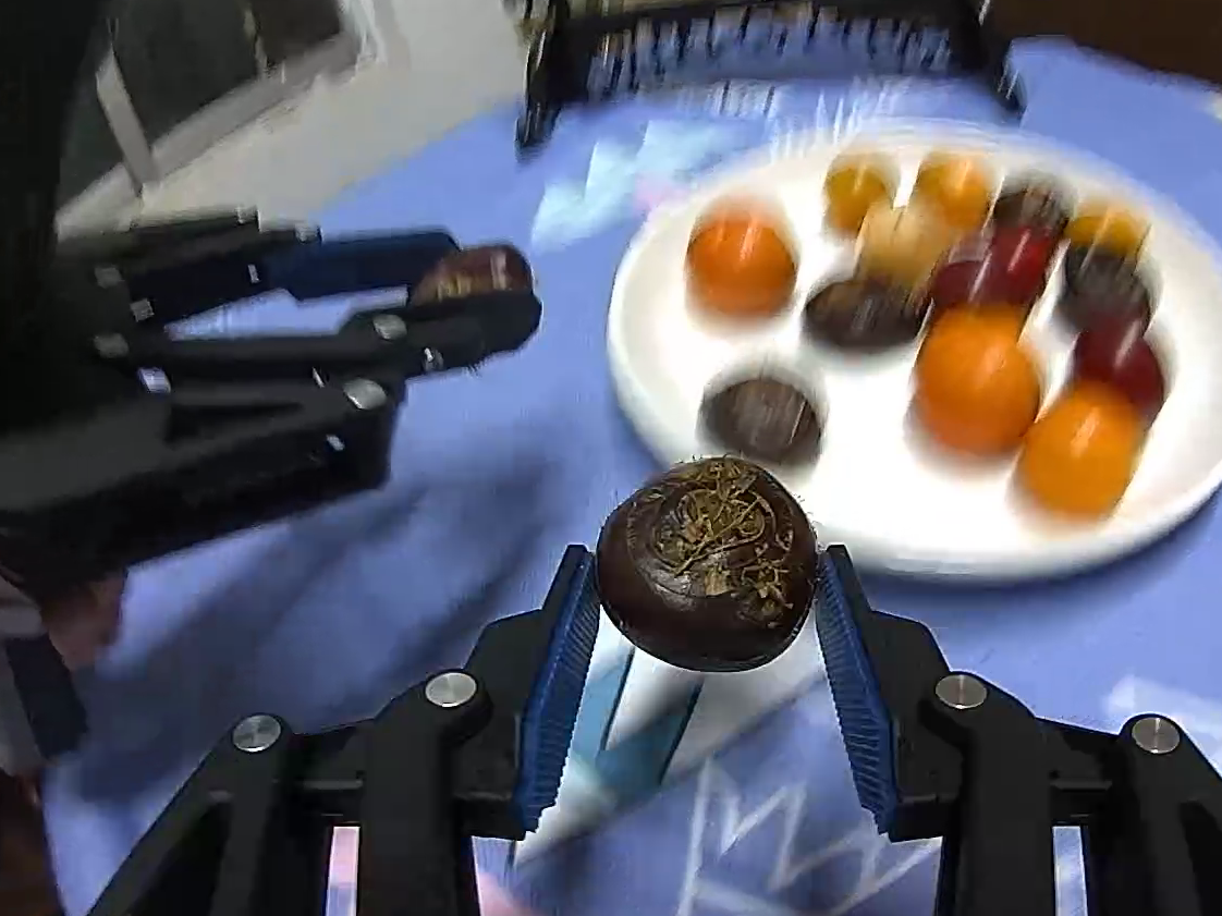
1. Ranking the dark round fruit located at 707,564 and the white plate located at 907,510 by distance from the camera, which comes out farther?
The white plate, I'd say.
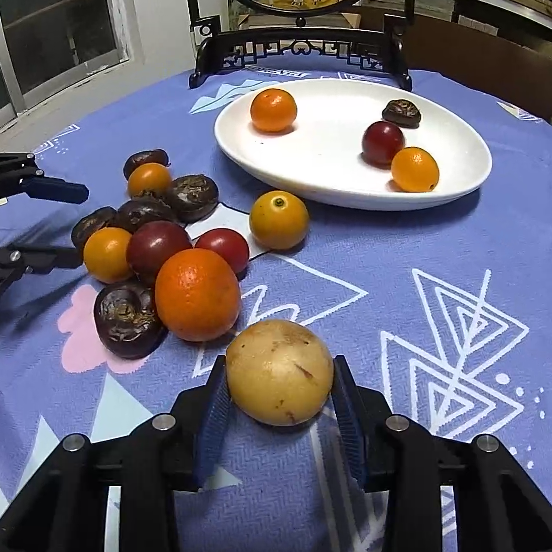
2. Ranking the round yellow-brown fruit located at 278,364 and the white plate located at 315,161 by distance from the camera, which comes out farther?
The white plate, I'd say.
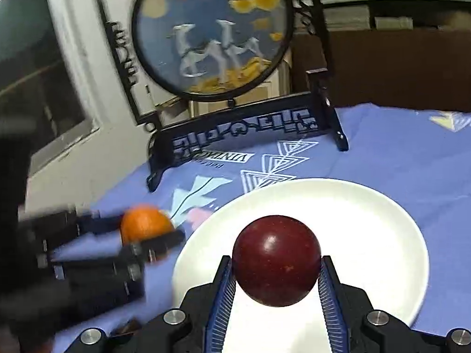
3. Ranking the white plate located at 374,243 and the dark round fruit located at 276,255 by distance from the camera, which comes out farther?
The white plate, I'd say.
